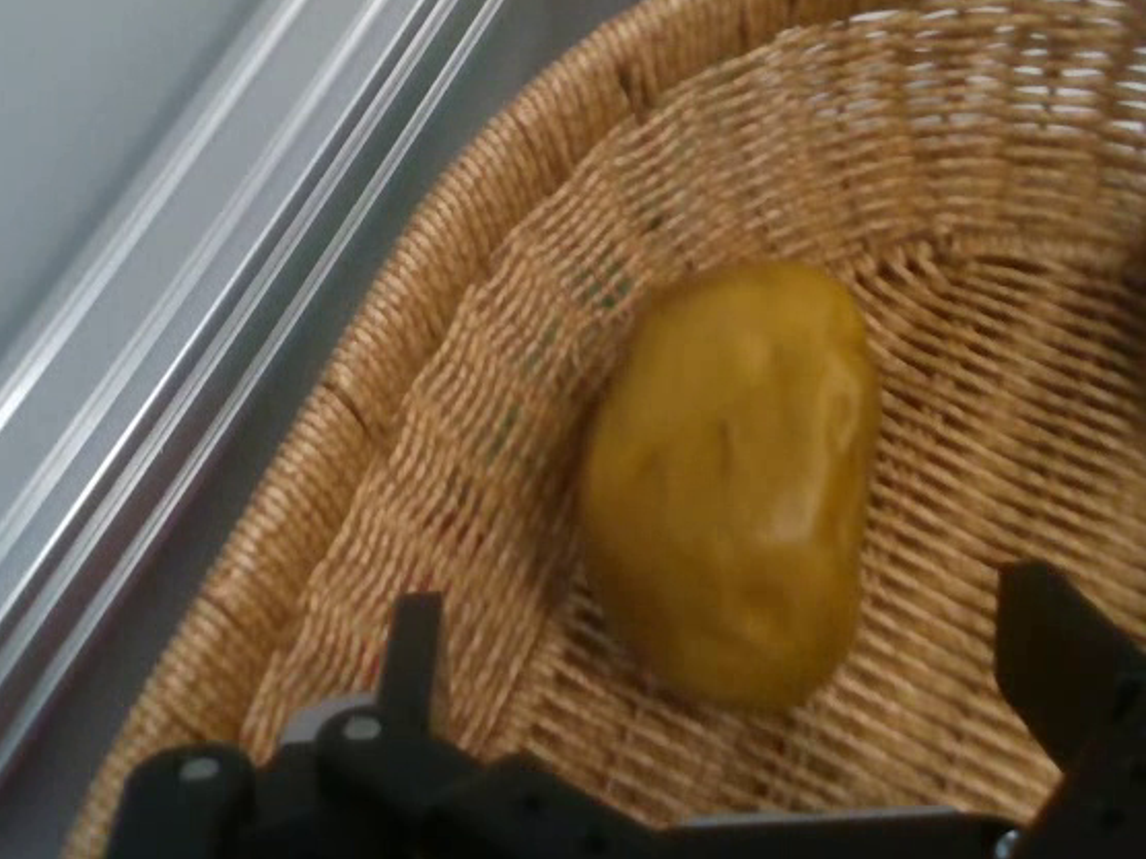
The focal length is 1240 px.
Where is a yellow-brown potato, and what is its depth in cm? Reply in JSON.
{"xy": [732, 485], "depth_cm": 24.1}
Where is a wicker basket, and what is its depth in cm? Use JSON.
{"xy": [448, 390], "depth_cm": 26.6}
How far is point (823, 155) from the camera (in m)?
0.30
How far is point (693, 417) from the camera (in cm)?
24.9
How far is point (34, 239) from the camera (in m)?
0.43
